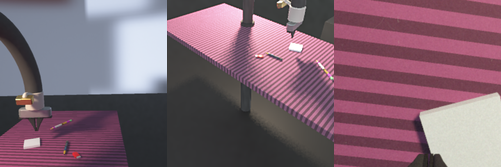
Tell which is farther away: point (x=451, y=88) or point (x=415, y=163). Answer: Point (x=451, y=88)
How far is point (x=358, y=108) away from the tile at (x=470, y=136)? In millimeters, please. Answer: 90 mm
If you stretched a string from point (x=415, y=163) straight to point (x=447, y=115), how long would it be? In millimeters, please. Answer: 70 mm
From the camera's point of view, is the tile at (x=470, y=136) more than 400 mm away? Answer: No
